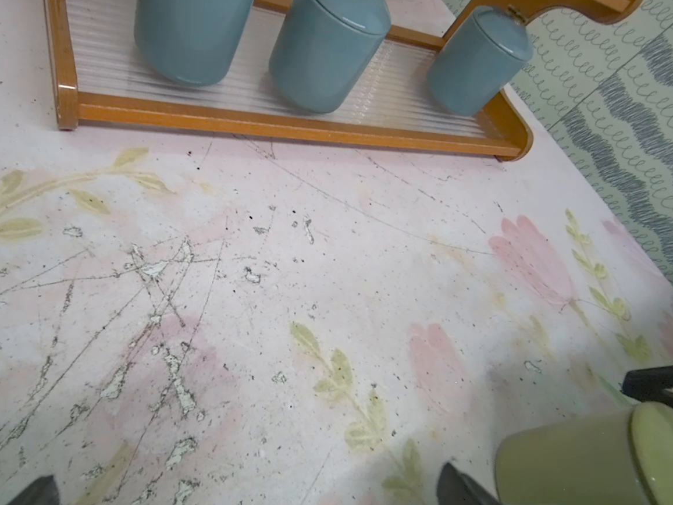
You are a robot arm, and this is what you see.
Is the spot at pixel 109,38 or is the spot at pixel 142,285 the farther one from the camera? spot at pixel 109,38
i need the depth for the spot at pixel 25,348
Measure in centimetres. 16.0
From the camera, how far is the spot at pixel 631,362 (centimetres)? 45.1
Quick check: how far is the spot at pixel 142,285 from the spot at pixel 631,362 (centimetres)? 46.9
camera to the spot at pixel 197,281 distance pls
Measure in centimetres. 22.9
Quick one: depth of the spot at pixel 435,241 (centimetres)? 38.4
